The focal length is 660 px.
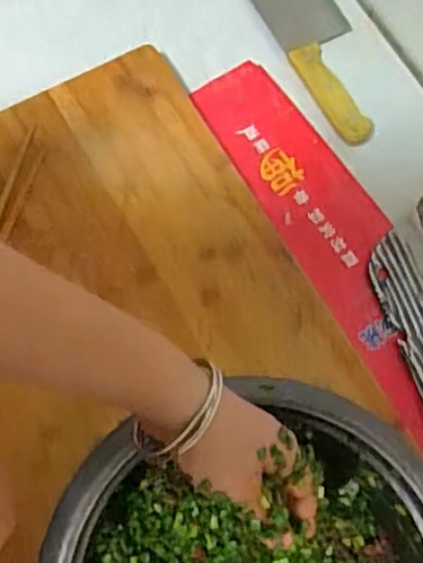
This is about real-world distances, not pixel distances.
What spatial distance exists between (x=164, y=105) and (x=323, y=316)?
239 mm

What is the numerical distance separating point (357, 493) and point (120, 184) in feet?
1.02

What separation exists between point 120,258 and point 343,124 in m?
0.25

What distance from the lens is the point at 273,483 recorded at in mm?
375

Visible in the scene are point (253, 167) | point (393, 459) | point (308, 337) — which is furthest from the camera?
point (253, 167)

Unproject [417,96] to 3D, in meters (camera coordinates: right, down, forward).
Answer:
(0.207, -0.187, 0.681)

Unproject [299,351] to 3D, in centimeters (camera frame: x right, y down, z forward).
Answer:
(7.2, 5.8, 56.1)

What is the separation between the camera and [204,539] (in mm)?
460

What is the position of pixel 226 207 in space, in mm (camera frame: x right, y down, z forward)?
(12, -65, 579)

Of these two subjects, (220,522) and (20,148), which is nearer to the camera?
(220,522)

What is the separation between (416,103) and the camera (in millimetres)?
680

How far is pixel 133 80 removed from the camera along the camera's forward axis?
1.987ft

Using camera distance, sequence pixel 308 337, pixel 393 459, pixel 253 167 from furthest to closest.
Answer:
1. pixel 253 167
2. pixel 308 337
3. pixel 393 459

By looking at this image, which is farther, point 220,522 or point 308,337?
point 308,337

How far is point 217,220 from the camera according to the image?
1.887 ft

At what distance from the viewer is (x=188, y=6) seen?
26.41 inches

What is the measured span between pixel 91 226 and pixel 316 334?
0.694 ft

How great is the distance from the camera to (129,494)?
1.496 feet

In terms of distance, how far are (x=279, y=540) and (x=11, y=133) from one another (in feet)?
1.32

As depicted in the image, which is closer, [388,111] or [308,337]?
[308,337]

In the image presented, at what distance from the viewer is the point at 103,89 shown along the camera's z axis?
59.4 centimetres

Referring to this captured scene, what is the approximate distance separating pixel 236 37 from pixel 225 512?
45.1 cm

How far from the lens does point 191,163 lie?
58.8 centimetres
